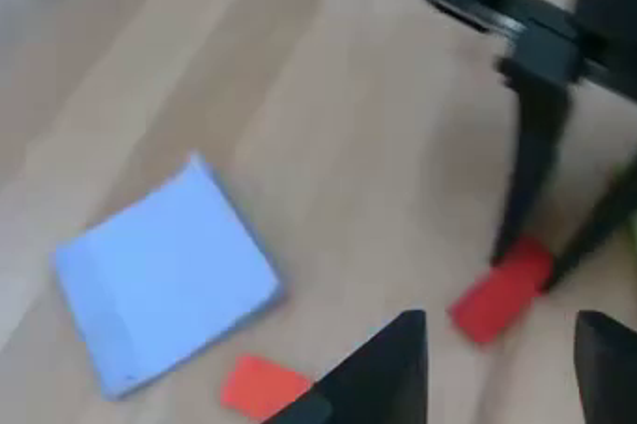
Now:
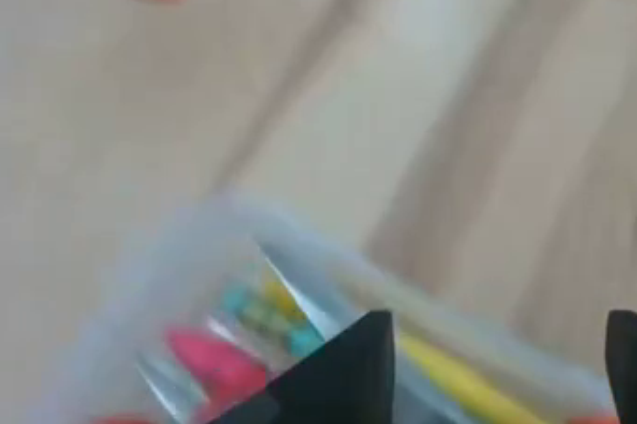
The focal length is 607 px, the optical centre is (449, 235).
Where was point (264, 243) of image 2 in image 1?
out of view
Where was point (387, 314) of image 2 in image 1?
on the gripper
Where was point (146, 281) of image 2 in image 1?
out of view
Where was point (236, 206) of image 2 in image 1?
out of view
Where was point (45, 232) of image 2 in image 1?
out of view
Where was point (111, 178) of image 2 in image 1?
out of view
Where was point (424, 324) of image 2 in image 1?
out of view
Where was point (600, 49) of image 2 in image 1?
out of view
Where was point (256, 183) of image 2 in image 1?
out of view
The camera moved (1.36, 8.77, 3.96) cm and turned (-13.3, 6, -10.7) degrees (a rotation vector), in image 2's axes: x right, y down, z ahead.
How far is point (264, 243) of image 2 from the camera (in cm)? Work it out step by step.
Match in image 1: out of view, so can't triangulate
Estimated depth ~ 17.0 cm
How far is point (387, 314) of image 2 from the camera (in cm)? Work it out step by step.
Match in image 1: it moves with the camera, so can't triangulate
Estimated depth ~ 10.6 cm
